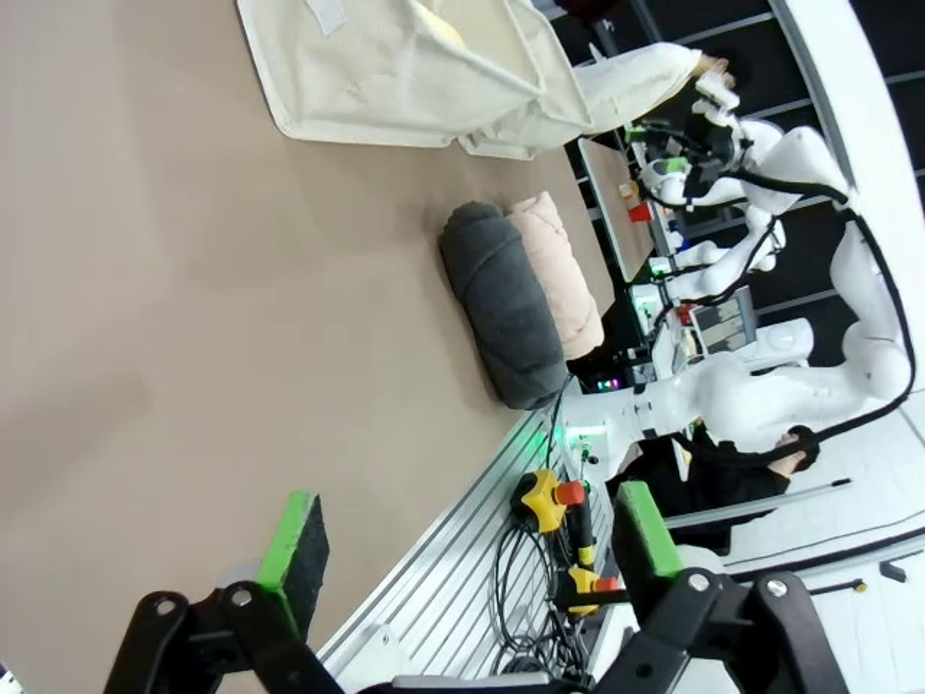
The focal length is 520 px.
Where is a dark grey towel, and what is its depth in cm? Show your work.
Location: (493, 281)
Edges: (469, 319), (540, 290)
Apparent size = √((540 − 469)² + (319 − 290)²) = 77 px
Physical size ≈ 7.5 cm
Distance from the camera = focal length × physical size ÷ apparent size = 520 × 7.5 ÷ 77 = 50.6 cm
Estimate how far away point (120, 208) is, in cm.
22.8
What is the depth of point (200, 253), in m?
0.270
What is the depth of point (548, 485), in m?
0.812
